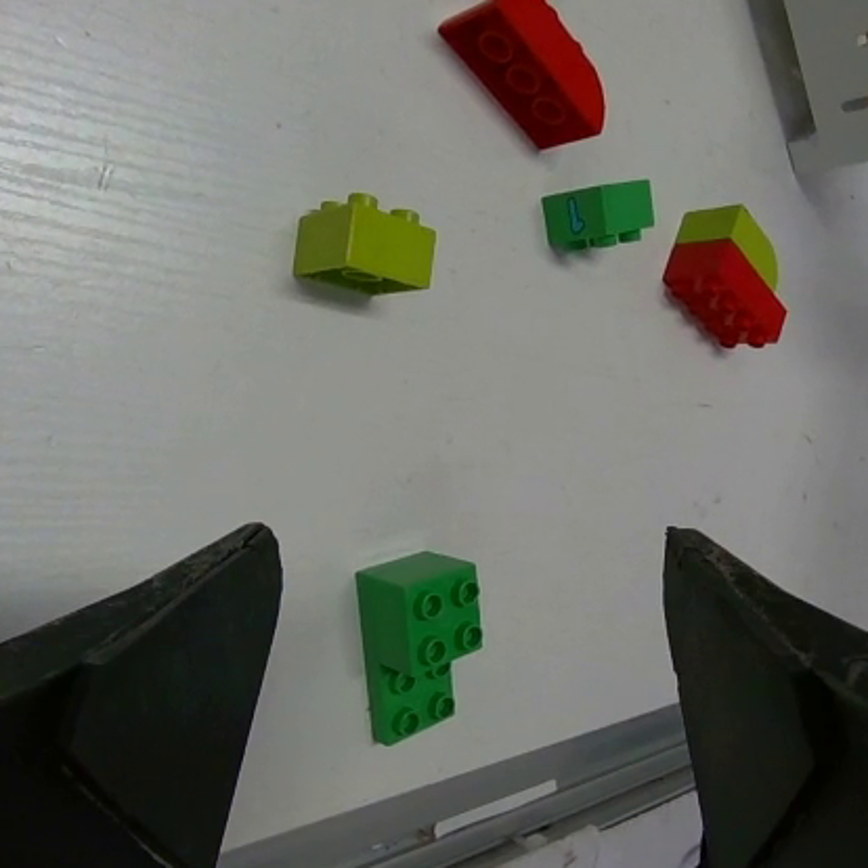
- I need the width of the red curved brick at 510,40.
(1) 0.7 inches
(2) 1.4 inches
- (2)
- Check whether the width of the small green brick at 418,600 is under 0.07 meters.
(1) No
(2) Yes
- (2)
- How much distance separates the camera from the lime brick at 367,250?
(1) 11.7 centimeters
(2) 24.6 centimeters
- (2)
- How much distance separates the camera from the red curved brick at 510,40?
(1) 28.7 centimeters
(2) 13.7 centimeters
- (1)
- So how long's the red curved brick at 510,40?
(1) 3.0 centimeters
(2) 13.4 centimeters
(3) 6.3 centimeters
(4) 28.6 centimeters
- (3)
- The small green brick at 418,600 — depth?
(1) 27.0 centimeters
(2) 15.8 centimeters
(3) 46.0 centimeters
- (1)
